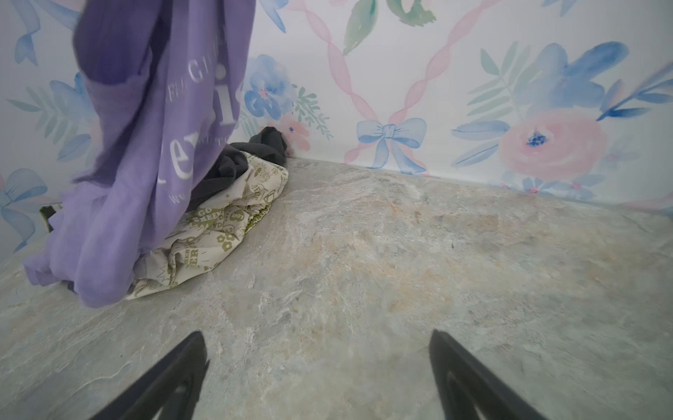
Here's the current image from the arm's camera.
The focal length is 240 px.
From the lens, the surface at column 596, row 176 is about 16 inches away.
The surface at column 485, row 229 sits 16 inches from the camera.
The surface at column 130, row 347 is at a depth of 13 inches.
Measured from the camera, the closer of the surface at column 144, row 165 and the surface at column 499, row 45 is the surface at column 144, row 165.
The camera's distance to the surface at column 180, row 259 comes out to 14 inches.
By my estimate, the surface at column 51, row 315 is 15 inches from the camera.
